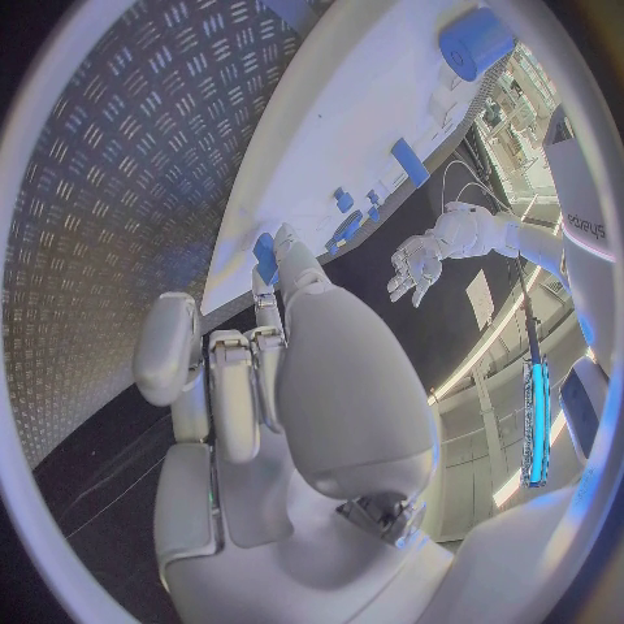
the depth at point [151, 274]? 76mm
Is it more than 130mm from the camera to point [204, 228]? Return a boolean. False
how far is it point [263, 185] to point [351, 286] 1017mm
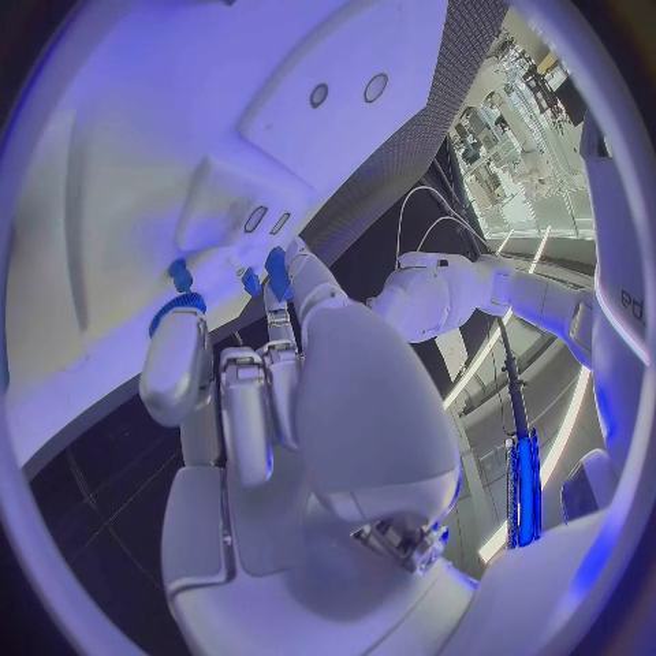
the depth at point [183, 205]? 76mm
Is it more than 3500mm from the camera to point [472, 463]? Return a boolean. False
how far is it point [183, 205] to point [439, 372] 1264mm
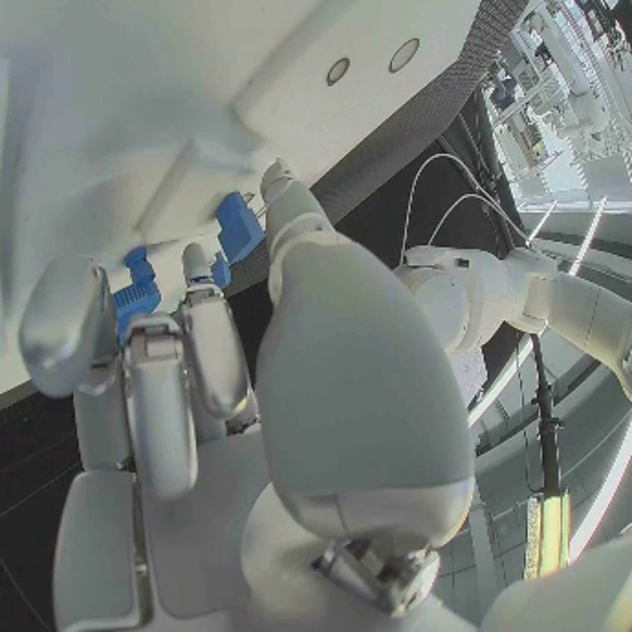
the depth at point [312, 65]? 72mm
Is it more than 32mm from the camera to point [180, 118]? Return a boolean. True
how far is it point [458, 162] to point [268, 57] 643mm
